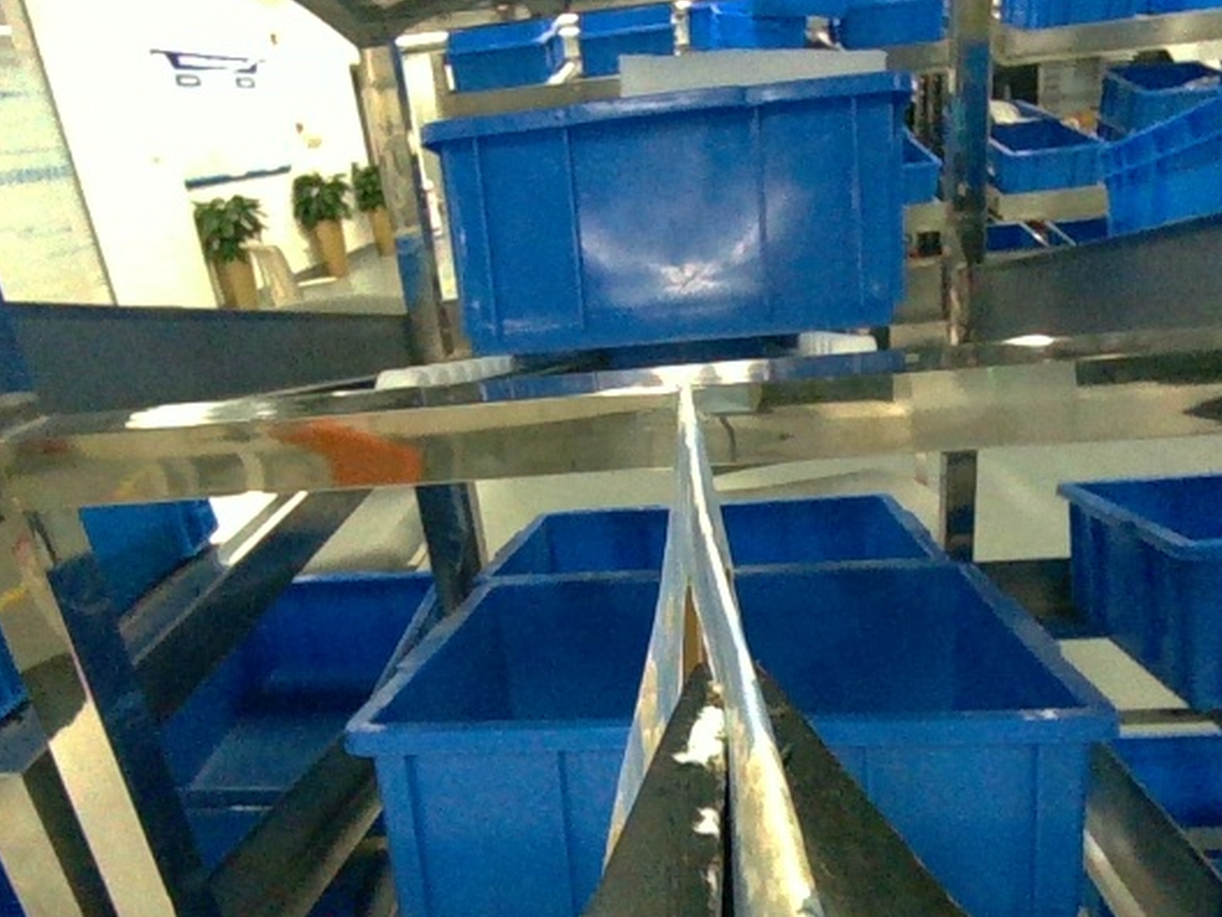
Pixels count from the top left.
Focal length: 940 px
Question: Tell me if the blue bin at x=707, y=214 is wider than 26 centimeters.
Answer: no

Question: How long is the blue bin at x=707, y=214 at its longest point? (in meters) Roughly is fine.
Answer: 0.32 meters

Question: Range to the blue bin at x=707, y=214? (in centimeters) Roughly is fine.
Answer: 67 centimeters

